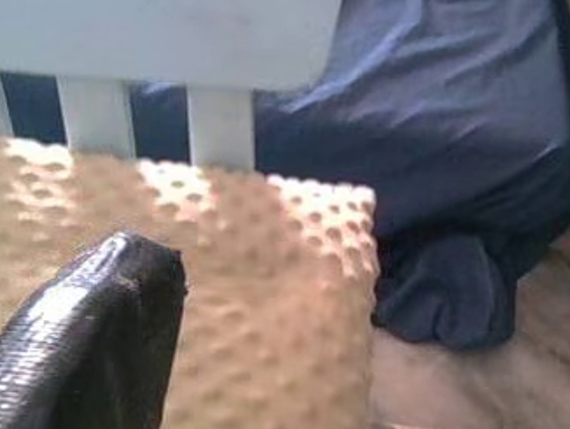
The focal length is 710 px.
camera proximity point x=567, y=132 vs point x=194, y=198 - point x=194, y=198
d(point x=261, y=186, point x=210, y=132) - 6.1 cm
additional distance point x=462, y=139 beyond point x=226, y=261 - 37.3 cm
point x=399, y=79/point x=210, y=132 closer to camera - point x=210, y=132
